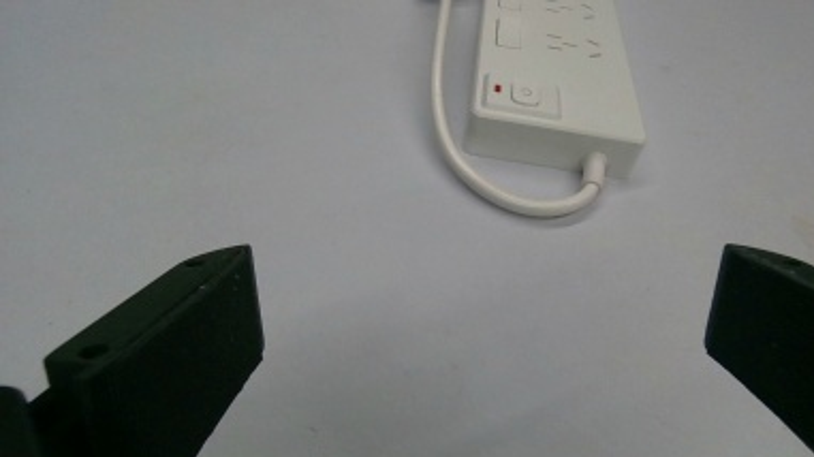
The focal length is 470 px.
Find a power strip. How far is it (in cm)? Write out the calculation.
Pixel: (554, 103)
Endpoints: (477, 69), (633, 91)
Span in the image = sqrt((633 - 477)^2 + (91 - 69)^2) = 158 px
Physical span ≈ 8.3 cm
Depth = focal length * physical span / span in the image = 470 * 8.3 / 158 = 24.7 cm
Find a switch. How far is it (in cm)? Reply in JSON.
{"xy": [507, 24], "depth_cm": 26.7}
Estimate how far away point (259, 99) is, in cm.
23.9
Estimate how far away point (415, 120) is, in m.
0.24
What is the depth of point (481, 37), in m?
0.26
